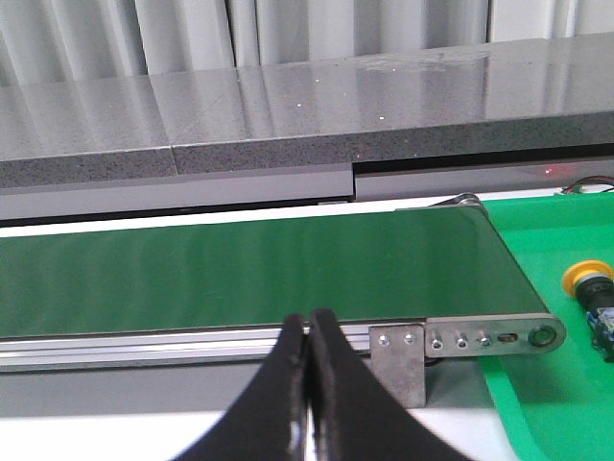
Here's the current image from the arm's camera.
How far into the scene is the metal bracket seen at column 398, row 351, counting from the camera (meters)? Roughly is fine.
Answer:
0.30 m.
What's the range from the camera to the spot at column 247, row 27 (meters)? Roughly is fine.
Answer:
1.11 m.
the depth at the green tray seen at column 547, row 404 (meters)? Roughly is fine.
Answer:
0.31 m.
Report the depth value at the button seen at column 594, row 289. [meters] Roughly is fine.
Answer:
0.36 m.
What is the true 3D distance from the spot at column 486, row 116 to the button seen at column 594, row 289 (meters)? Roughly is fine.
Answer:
0.27 m.
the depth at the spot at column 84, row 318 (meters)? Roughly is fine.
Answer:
0.32 m.
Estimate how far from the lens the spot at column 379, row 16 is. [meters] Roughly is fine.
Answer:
1.13 m.
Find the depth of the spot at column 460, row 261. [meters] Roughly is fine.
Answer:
0.34 m.
